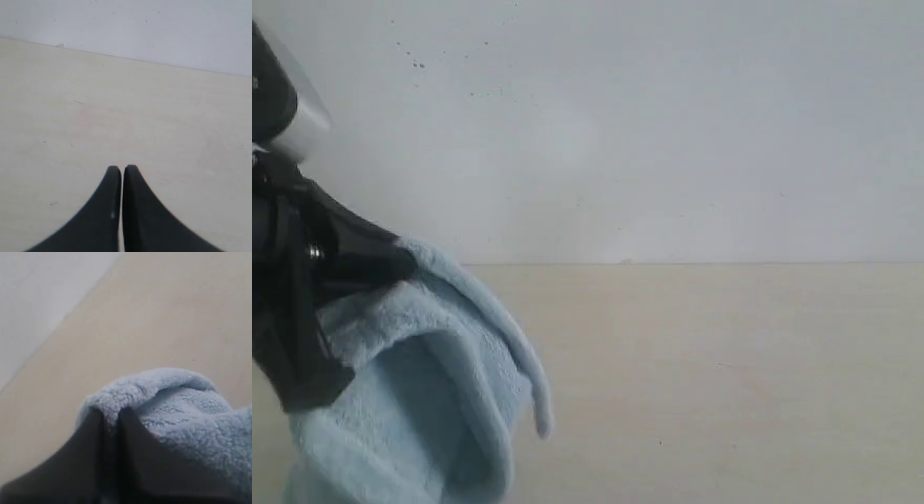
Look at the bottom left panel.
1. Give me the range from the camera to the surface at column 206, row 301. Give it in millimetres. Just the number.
493
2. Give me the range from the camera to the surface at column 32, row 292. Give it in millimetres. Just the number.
570
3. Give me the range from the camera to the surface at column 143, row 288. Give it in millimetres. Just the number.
584
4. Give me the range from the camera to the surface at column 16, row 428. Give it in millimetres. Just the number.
540
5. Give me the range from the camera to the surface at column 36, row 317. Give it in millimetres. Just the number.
601
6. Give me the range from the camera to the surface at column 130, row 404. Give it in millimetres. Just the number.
124
